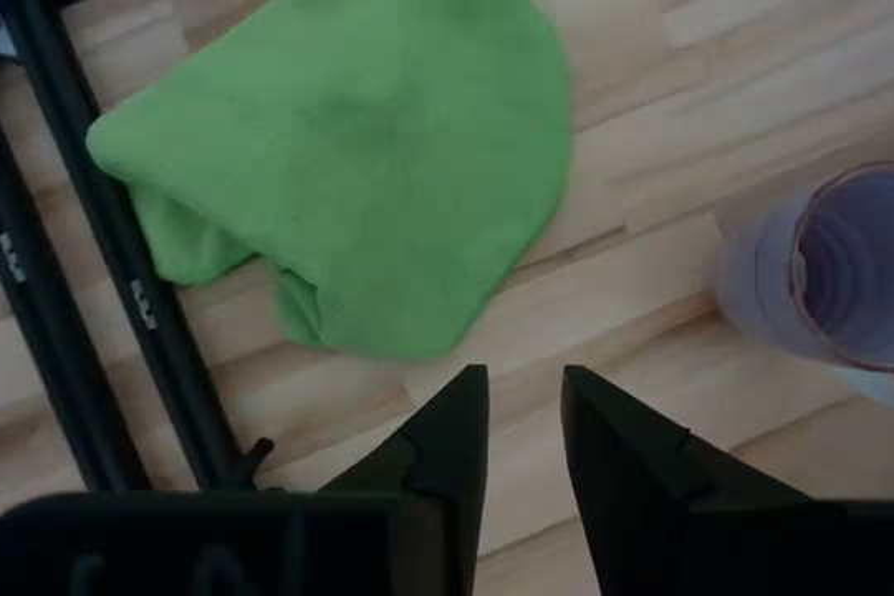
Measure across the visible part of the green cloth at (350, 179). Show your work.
Actual size ~ 23.4 cm
Edges: (121, 179), (565, 179)
Size in pixels = 565 - 121 = 444 px
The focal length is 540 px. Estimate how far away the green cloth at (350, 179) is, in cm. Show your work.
Distance = focal length * actual size / size in pixels = 540 * 23.4 / 444 = 28.5 cm
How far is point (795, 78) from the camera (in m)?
0.321
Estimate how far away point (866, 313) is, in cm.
26.5
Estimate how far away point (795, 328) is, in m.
0.226
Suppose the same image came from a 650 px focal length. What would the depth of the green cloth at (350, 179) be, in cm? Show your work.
Distance = focal length * actual size / size in pixels = 650 * 23.4 / 444 = 34.3 cm
